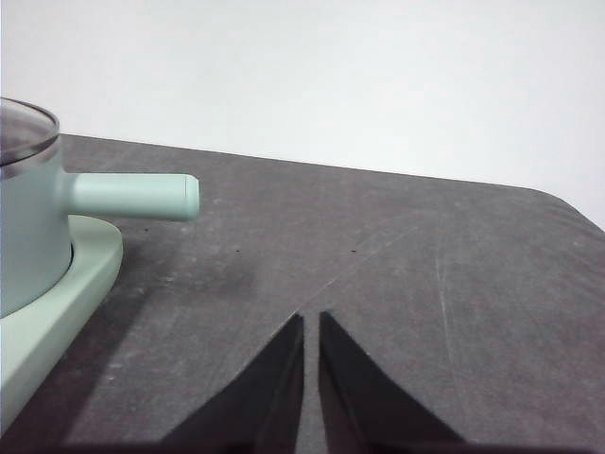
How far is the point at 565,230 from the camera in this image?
0.613 meters

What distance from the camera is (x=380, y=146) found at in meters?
0.722

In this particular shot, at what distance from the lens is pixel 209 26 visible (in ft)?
2.121

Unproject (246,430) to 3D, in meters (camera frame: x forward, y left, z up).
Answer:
(0.069, 0.010, -0.033)

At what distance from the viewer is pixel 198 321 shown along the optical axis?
34.2 centimetres

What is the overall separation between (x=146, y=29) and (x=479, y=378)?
0.648m

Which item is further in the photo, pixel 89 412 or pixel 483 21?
pixel 483 21

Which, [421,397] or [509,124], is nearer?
[421,397]

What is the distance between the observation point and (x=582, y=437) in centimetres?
28.7

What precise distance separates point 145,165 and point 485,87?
537 millimetres

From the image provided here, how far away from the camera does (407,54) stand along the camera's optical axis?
0.655 metres

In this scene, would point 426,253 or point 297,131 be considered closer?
point 426,253

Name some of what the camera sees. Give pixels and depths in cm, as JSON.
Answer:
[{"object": "steamer", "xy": [28, 218], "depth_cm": 23.8}]

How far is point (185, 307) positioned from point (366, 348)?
0.498ft

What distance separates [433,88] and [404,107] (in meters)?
0.052

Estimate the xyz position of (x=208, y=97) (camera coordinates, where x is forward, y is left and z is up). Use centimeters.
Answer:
(69.6, 16.5, 20.8)

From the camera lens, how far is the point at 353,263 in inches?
17.92

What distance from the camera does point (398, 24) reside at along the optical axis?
63.7 centimetres
